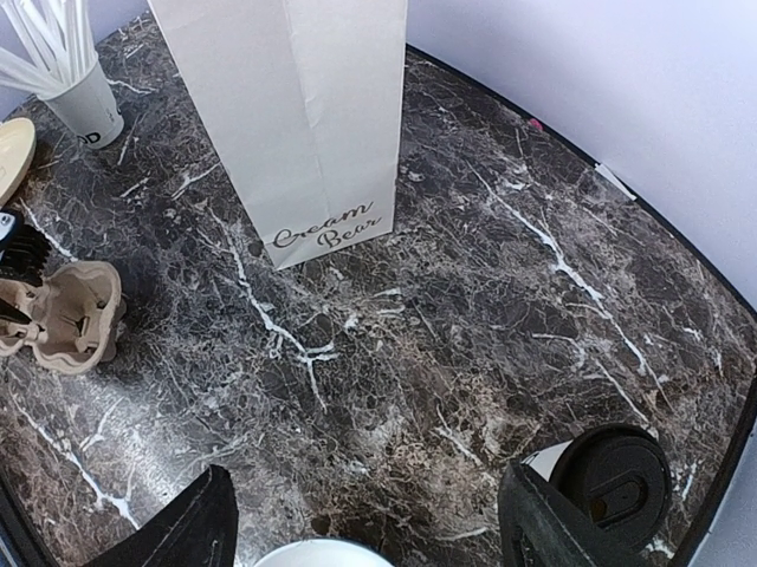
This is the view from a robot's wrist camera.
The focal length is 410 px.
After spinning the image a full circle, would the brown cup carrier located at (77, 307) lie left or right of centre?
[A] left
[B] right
A
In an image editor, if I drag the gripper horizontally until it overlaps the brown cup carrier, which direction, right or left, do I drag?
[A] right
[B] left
B
